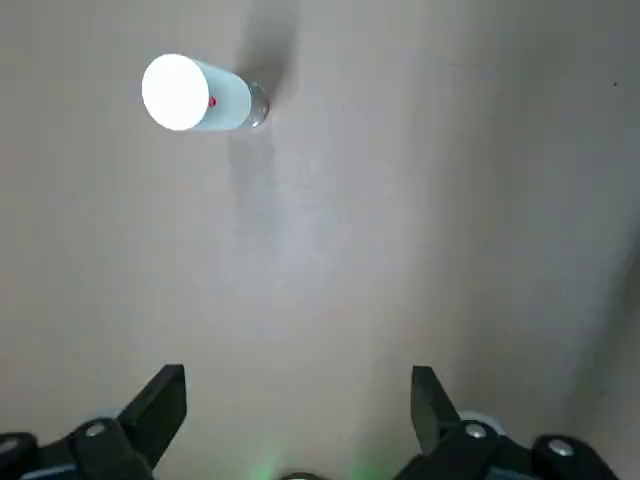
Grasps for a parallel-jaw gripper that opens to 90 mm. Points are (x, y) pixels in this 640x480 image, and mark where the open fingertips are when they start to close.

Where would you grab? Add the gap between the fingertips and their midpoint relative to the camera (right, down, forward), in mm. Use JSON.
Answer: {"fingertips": [[189, 141], [196, 48]], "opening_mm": 80, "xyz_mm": [-116, -134, 346]}

